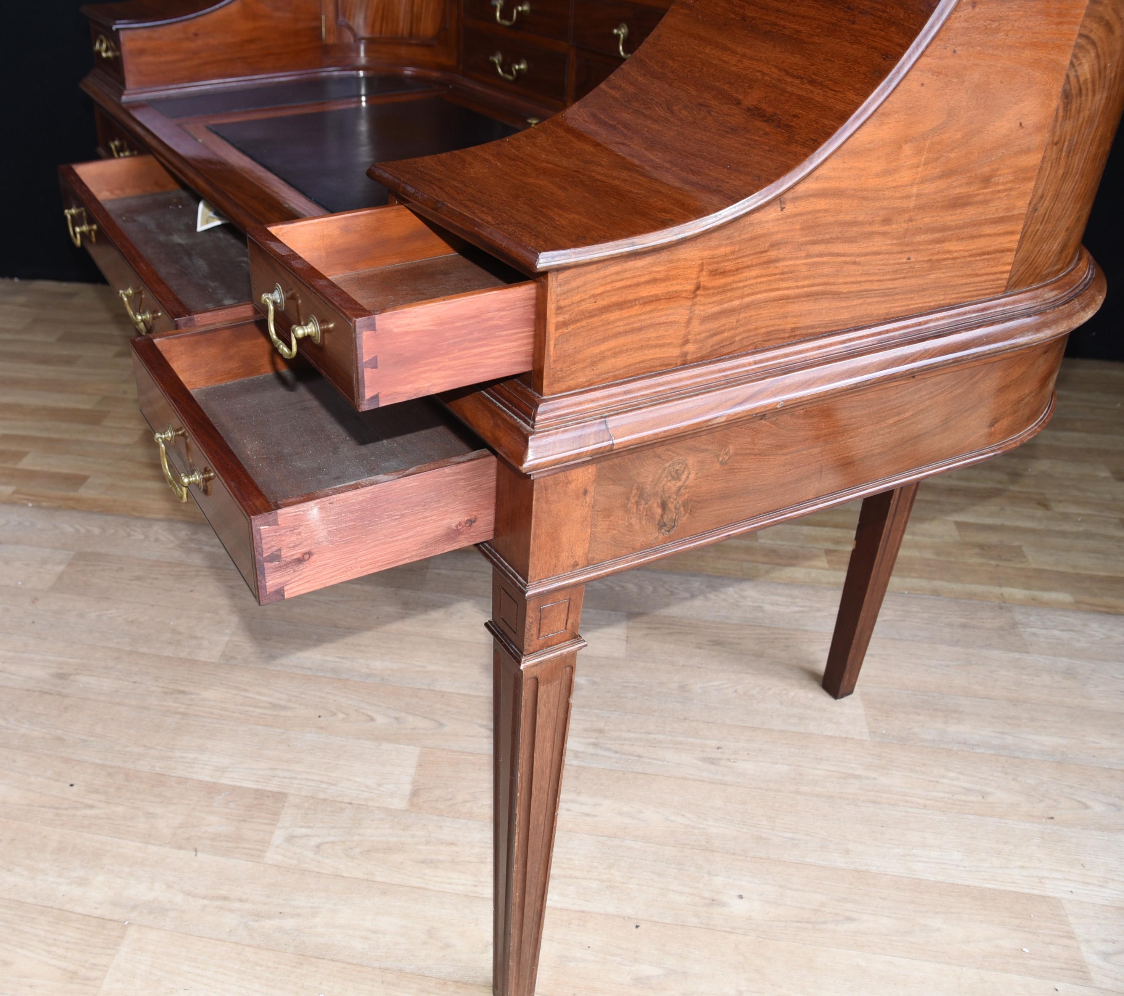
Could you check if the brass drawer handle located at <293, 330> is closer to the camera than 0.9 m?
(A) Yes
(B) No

B

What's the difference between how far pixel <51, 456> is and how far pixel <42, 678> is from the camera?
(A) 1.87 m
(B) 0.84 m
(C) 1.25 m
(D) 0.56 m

D

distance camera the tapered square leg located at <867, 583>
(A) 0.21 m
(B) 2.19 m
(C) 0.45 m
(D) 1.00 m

B

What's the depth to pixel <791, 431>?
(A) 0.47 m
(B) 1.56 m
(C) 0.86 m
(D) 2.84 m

B

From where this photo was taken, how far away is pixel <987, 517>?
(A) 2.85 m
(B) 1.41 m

A

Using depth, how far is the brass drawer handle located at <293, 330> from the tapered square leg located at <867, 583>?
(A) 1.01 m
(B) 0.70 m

A

